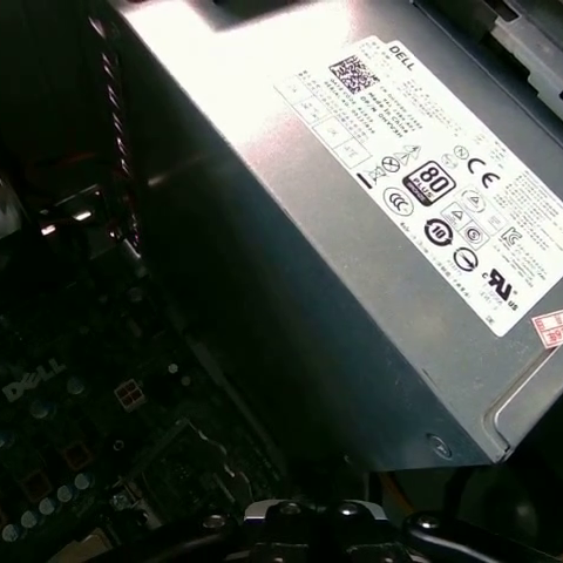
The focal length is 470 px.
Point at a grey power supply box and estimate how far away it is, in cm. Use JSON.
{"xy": [406, 255], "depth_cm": 9.9}
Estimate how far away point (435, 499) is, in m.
0.230
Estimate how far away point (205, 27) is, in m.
0.113
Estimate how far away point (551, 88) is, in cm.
11.9
